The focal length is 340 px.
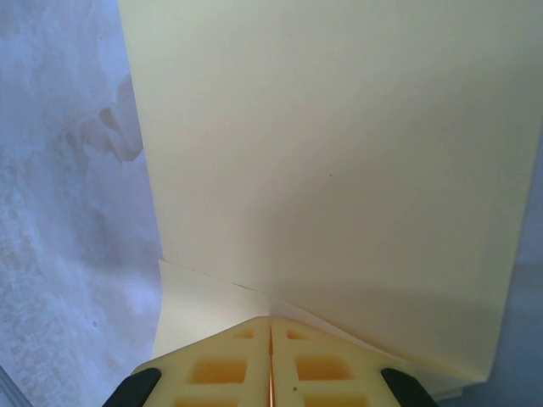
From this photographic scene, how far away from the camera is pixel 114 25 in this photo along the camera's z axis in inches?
4.12

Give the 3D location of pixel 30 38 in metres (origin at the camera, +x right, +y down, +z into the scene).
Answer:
(-0.104, -0.073, 0.143)

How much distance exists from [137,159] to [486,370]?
0.368 ft

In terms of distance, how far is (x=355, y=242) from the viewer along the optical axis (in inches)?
2.79

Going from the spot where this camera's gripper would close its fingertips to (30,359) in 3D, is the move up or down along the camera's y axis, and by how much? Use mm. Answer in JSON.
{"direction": "down", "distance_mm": 106}

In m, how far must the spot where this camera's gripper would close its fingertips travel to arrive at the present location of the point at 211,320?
0.026

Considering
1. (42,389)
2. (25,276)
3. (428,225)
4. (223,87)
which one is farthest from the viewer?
(42,389)

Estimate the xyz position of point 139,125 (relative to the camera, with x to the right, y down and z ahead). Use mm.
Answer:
(-44, -27, 109)

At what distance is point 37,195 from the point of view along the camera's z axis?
18.6 centimetres

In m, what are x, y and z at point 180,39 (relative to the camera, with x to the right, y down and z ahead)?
(-0.025, -0.045, 0.089)

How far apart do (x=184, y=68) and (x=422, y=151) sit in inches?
2.59

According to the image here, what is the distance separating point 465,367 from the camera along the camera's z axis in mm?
63

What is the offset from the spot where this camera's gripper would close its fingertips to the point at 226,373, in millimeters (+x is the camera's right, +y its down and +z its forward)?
(-10, 1, -22)

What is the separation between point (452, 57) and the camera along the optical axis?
53 mm

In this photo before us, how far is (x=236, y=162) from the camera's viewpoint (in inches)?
3.40

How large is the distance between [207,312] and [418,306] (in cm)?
6.9

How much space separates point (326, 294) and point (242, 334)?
0.073 ft

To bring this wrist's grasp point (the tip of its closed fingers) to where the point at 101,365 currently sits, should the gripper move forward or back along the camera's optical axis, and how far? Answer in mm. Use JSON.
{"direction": "forward", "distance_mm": 95}

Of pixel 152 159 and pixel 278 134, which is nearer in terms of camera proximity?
pixel 278 134

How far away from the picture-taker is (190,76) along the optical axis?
0.090m

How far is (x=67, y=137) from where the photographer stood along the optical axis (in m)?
0.145

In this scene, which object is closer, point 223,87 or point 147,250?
point 223,87

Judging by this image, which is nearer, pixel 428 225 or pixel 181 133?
pixel 428 225

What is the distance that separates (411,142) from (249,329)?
56mm

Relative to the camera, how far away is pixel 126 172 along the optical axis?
0.398ft

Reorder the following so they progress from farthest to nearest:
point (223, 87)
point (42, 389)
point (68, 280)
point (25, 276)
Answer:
1. point (42, 389)
2. point (25, 276)
3. point (68, 280)
4. point (223, 87)
